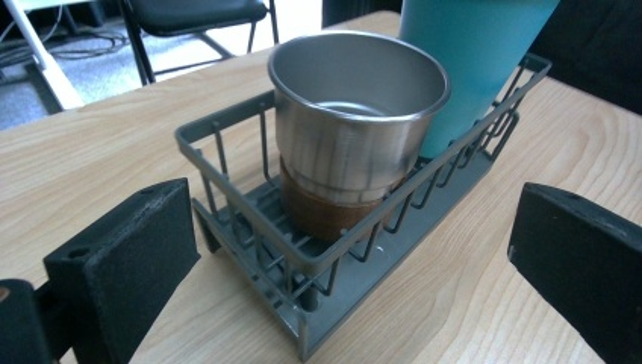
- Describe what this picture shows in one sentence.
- A metal cup with a brown lower part and a taller teal cup stand in a grey wire basket on a wood-grain table, with black gripper fingers on either side.
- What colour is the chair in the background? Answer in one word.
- Black
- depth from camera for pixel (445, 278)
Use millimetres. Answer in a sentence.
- In camera coordinates, pixel (445, 278) has a depth of 220 millimetres.
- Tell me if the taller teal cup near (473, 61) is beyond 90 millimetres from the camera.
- yes
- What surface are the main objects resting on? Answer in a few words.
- A light wood-grain tabletop
